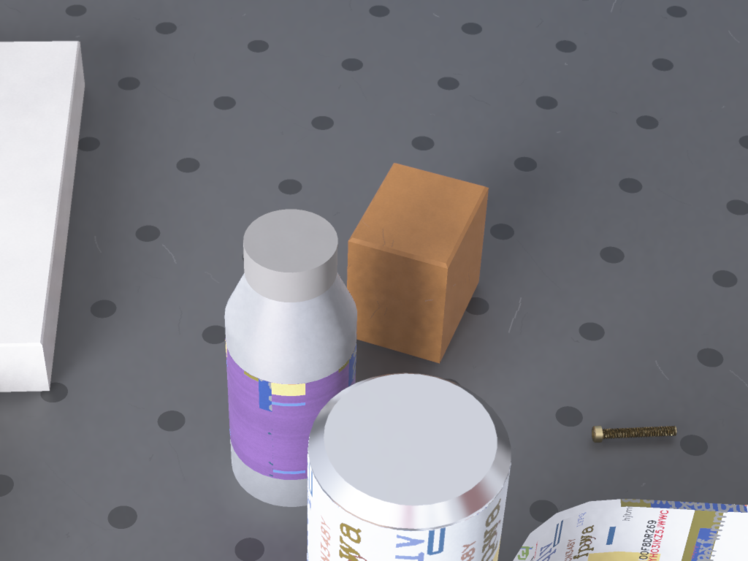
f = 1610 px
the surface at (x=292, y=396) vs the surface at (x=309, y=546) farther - the surface at (x=292, y=396)
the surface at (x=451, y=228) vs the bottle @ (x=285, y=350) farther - the surface at (x=451, y=228)
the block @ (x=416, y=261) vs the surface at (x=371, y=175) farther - the surface at (x=371, y=175)
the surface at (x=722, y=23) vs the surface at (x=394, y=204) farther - the surface at (x=722, y=23)
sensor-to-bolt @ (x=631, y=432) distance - 59.1 centimetres
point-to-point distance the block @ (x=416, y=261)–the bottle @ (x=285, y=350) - 9.0 centimetres
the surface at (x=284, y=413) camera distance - 53.3 centimetres
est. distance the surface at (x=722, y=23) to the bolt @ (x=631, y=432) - 28.4 centimetres
